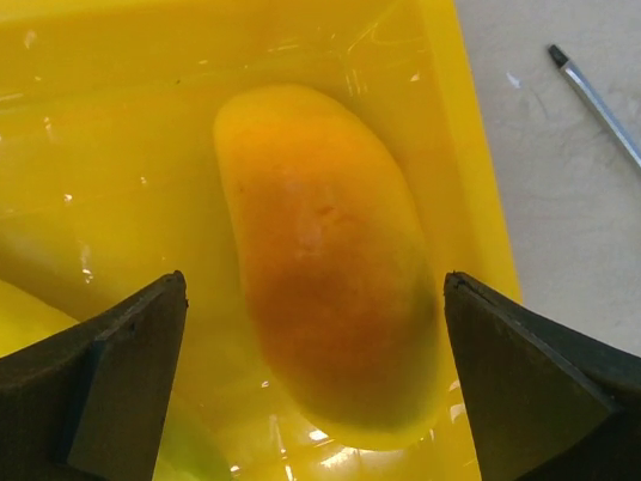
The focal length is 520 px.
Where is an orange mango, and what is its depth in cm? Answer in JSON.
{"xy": [339, 282], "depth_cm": 13.9}
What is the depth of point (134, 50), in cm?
15.1
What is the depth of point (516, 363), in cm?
9.8
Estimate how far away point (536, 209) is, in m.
0.222
